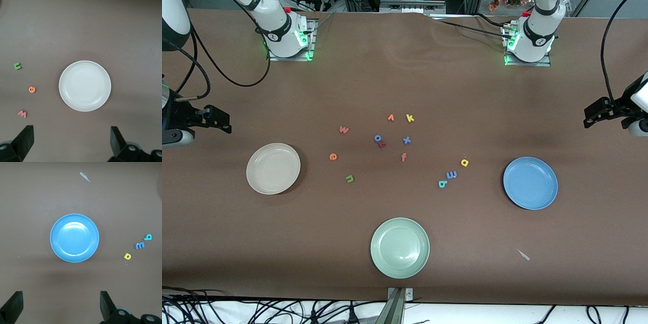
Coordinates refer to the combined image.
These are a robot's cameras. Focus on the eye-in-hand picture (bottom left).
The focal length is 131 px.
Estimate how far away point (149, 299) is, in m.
0.588
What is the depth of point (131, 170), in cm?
52.4
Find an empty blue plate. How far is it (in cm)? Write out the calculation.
Location: (74, 238)
Endpoints: (49, 236), (99, 240)
Apparent span = √((99 - 49)² + (240 - 236)²) = 50 px
Physical span ≈ 19.8 cm
Distance = focal length · physical span / apparent span = 131 · 19.8 / 50 = 51.9 cm
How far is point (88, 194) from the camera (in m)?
0.532
